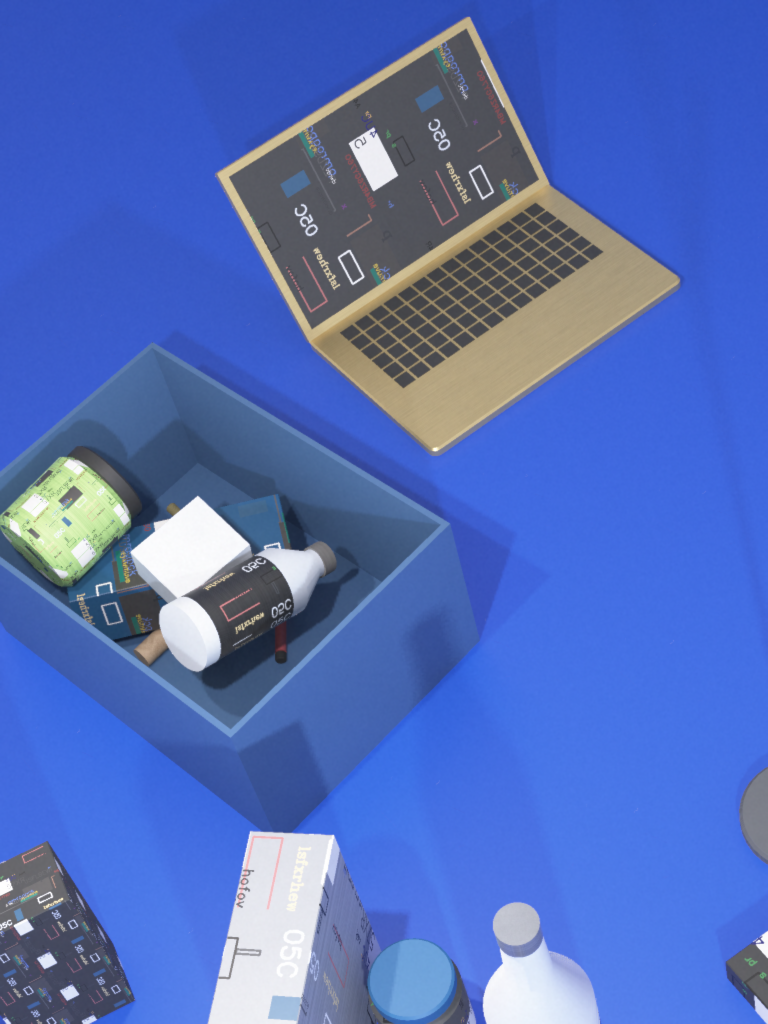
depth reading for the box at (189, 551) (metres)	1.68
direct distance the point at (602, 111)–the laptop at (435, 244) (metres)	0.28
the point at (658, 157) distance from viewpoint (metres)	2.10
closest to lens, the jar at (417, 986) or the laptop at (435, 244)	jar
